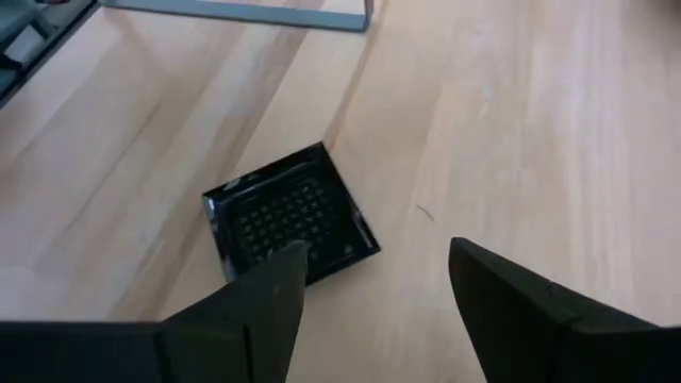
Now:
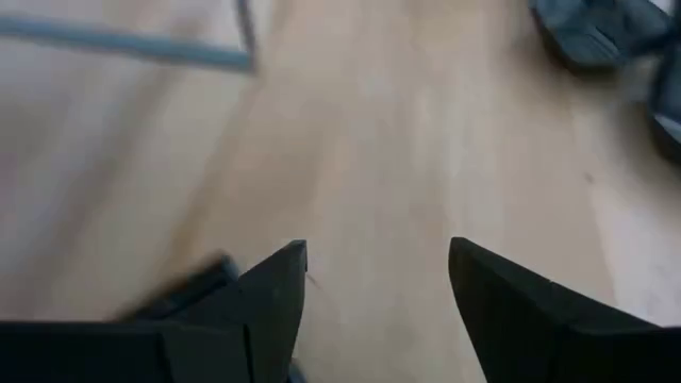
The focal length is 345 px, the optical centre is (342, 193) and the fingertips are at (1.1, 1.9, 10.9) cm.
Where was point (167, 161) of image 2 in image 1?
[299, 110]
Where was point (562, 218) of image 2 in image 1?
out of view
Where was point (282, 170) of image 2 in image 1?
[398, 117]
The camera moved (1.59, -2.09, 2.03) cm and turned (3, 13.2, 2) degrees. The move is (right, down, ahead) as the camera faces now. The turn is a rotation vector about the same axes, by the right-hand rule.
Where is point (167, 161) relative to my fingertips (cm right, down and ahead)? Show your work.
Same point in image 1: (299, 110)
Lens distortion: small
Corrected for the turn = (299, 110) rotated by (-3, -13.2, -2) degrees = (213, 128)
Shift in x = 213 - 167 = 46 px
Pixels from centre = 213 - 342 = -129 px
Depth = (focal length · move right - pixels from centre · move ahead) / shift = (345 · 1.59 - (-129) · 2.03) / 46 = (548.55 - (-261.87)) / 46 = 810.42 / 46 = 17.6 cm
Right of the camera = (x - centre x) · depth / focal length = (167 - 342) · 17.6 / 345 = -8.9 cm
Down from the camera = (y - centre y) · depth / focal length = (161 - 193) · 17.6 / 345 = -1.6 cm
Offset = (right, down, depth) - fingertips = (-8.9, -1.6, 17.6) - (1.1, 1.9, 10.9) = (-10.0, -3.5, 6.7) cm
Between the fingers? no
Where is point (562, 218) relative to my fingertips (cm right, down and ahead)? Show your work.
Same point in image 1: out of view, so can't triangulate
Depth ≈ 17.0 cm
Right of the camera ≈ 11.0 cm
Down from the camera ≈ 1.2 cm
Offset = (right, down, depth) - fingertips = (11.0, 1.2, 17.0) - (1.1, 1.9, 10.9) = (9.9, -0.7, 6.1) cm
Between the fingers? no
